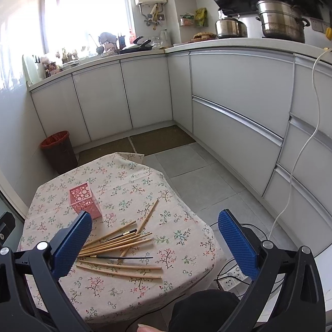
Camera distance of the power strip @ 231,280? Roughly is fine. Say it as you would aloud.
Forty-five centimetres
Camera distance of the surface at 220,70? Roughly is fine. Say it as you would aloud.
Sixty-six centimetres
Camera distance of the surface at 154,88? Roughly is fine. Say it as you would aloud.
One hundred twenty-seven centimetres
